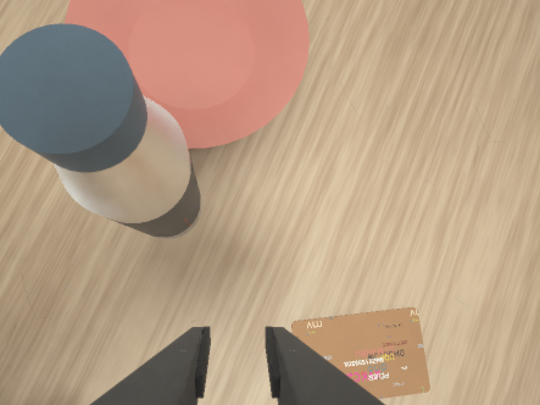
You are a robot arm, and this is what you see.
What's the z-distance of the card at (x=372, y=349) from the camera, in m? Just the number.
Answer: 0.194
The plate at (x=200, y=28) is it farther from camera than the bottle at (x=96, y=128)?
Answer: Yes
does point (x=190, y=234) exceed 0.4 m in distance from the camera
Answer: No
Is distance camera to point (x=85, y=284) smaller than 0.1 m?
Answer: No
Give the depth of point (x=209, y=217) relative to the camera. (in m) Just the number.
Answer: 0.195
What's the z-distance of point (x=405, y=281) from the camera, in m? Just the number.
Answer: 0.209
